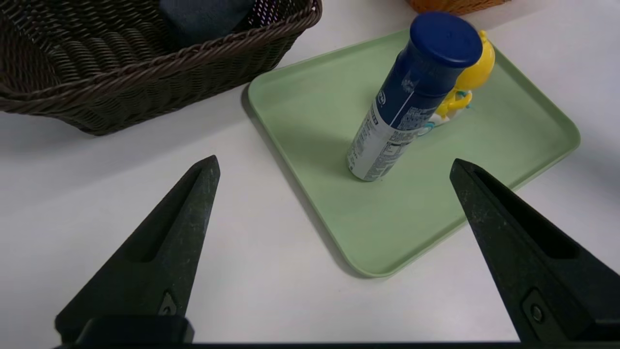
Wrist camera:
### Calculate the distance from point (360, 259) to point (126, 182). (in cm) Leave out the unit.
24.2

### Is point (360, 259) less than 20 centimetres away from where the picture was taken?
No.

### the depth at point (566, 263)? (in cm) Leave out the unit.
7.4

### Find out if point (272, 123) is farther than 56 centimetres from the camera
No.

### How far away from the viewer does point (53, 142) sit? (in cm) Leave out the unit.
31.4

